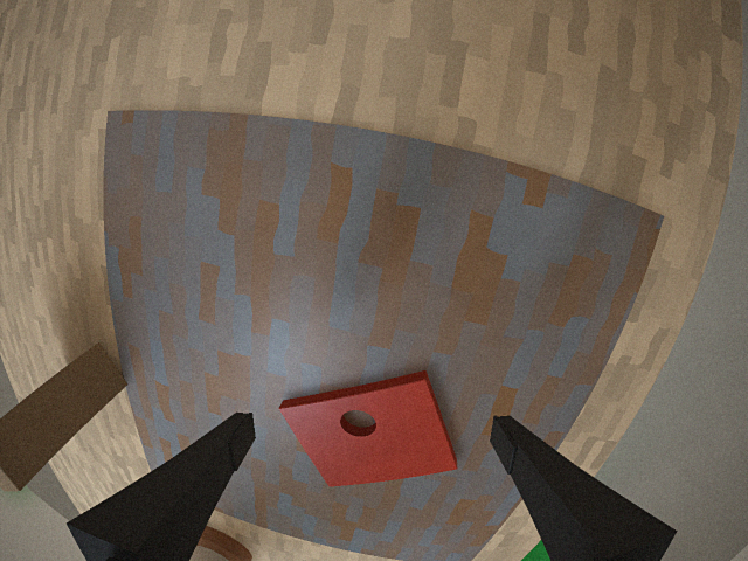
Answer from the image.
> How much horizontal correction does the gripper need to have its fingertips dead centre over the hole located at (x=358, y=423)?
1.8 inches
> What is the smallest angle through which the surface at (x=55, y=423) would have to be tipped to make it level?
90 deg
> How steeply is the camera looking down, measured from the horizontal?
69 deg
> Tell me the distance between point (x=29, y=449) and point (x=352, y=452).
8.9 inches
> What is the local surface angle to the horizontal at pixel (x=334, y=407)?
0 deg
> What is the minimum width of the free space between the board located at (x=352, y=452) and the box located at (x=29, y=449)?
5.8 inches
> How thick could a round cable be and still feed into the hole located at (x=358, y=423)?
0.9 inches
